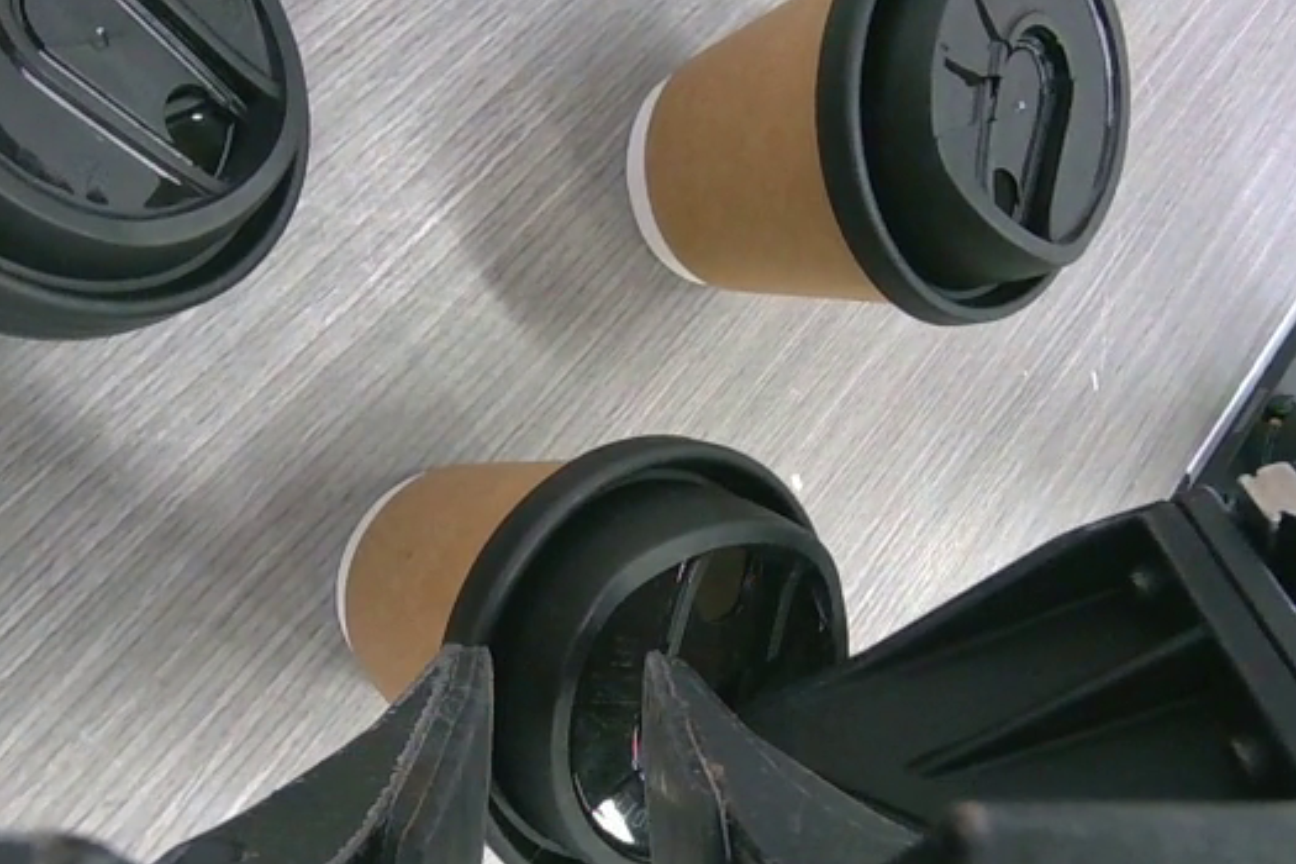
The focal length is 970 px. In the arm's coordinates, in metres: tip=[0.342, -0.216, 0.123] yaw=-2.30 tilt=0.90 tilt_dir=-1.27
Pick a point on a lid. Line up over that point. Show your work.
Lid: pixel (973, 87)
Where the gripper would land: (541, 658)
Gap right in the image ≈ 0.104 m
Gap up in the image ≈ 0.105 m
Image right, in the arm's axes = (cos(yaw), sin(yaw)) = (cos(-2.30), sin(-2.30)) = (-0.666, -0.746)
Image up, in the arm's axes = (-sin(yaw), cos(yaw)) = (0.746, -0.666)
Move = gap right × image right + gap up × image up = 0.104 × (-0.666, -0.746) + 0.105 × (0.746, -0.666) = (0.009, -0.148) m
Goal = tip + move = (0.342, -0.216) + (0.009, -0.148) = (0.351, -0.364) m
Length of the move = √(0.009² + (-0.148)²) = 0.148 m
Lined up already (within 0.02 m)? 0.148 ≥ 0.02, so no
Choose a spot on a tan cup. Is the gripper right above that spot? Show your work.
Tan cup: pixel (420, 536)
Where the gripper would land: (541, 658)
Gap right in the image ≈ 0.006 m, after correcting for the viewing angle (in raw pixels, the point is left of the landing spot)
Gap up in the image ≈ 0.013 m
Image right, in the arm's axes = (cos(yaw), sin(yaw)) = (cos(-2.30), sin(-2.30)) = (-0.666, -0.746)
Image up, in the arm's axes = (-sin(yaw), cos(yaw)) = (0.746, -0.666)
Move = gap right × image right + gap up × image up = 0.006 × (-0.666, -0.746) + 0.013 × (0.746, -0.666) = (0.006, -0.013) m
Goal = tip + move = (0.342, -0.216) + (0.006, -0.013) = (0.348, -0.229) m
Length of the move = √(0.006² + (-0.013)²) = 0.014 m
Lined up (within 0.02 m)? 0.014 < 0.02, so yes
